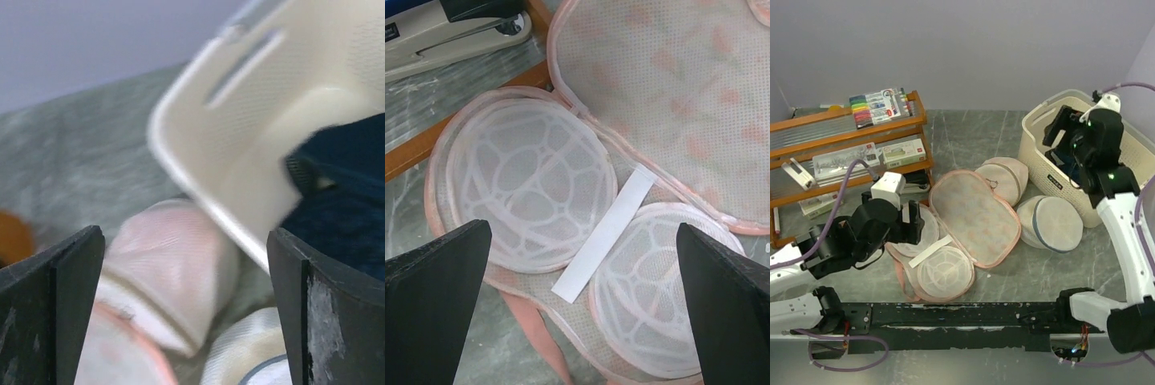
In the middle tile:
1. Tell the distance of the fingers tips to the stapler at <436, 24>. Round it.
roughly 23 cm
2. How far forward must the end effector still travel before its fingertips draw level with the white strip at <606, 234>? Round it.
roughly 9 cm
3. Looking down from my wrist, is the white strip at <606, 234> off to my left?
no
